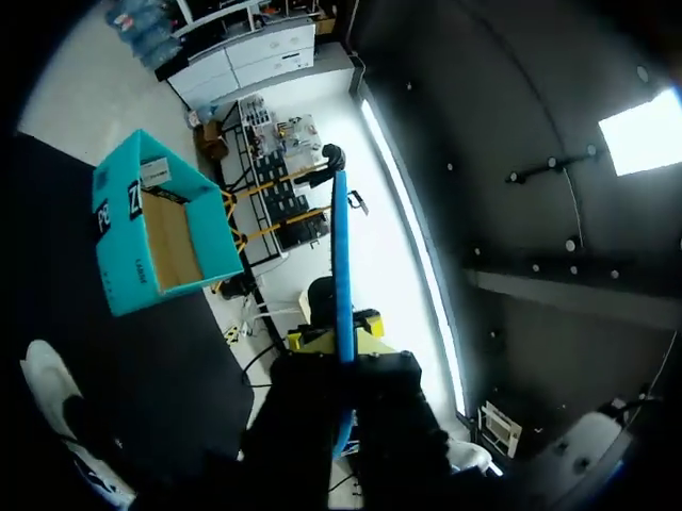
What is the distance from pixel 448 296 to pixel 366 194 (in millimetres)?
1951

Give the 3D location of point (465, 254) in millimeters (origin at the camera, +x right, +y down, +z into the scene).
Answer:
(1786, 110, 3132)

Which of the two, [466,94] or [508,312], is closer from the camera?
[466,94]

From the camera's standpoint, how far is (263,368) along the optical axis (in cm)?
225.5

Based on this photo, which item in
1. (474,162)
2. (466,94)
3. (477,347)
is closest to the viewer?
(466,94)

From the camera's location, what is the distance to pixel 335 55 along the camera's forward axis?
2.613 meters

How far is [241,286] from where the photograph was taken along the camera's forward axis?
214.2cm

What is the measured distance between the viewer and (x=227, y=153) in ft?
9.398

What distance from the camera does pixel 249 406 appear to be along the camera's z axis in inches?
20.10

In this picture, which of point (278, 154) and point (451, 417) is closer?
point (278, 154)

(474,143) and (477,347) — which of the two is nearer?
(474,143)

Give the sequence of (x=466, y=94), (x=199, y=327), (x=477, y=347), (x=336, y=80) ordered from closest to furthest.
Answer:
(x=199, y=327)
(x=466, y=94)
(x=336, y=80)
(x=477, y=347)

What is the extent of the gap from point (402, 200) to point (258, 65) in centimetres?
276.2

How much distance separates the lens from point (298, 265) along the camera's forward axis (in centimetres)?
306.7

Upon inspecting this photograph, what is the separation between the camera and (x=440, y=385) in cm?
330.8

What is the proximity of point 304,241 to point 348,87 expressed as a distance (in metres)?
2.845

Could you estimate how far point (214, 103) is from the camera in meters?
2.257

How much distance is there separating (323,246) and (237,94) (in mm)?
2600

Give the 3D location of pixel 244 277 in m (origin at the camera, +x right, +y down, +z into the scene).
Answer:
(-1.172, 0.332, 2.309)

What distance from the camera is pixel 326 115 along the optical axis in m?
3.220

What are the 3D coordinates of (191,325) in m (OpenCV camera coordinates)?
(-0.408, 0.201, 0.449)

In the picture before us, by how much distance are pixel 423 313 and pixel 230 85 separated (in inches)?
173.89

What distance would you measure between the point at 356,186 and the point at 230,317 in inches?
95.13
